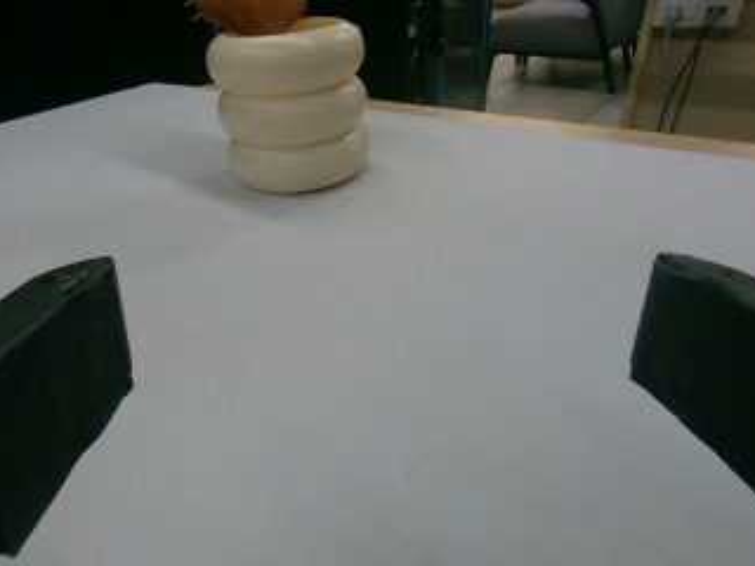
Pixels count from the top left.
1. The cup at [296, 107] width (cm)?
Somewhere near 9.7 centimeters.
